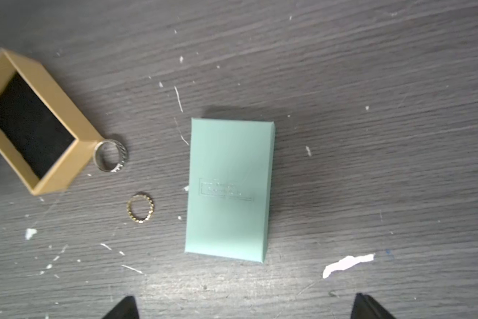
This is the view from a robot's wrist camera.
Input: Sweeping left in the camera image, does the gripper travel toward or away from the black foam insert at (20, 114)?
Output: toward
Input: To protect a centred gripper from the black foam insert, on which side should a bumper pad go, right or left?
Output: left
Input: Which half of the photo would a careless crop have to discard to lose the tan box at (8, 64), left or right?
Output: left
